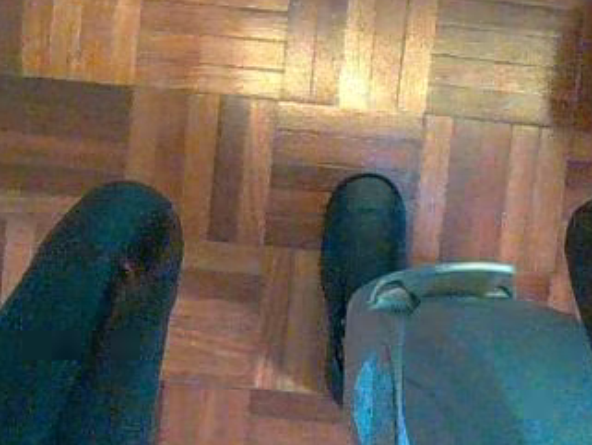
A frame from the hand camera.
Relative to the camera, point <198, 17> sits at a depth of 25 inches.
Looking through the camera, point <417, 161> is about 25 inches away.
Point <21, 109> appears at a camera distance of 25 inches.
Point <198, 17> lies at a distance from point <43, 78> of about 6 inches.
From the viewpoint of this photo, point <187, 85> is 25 inches away.
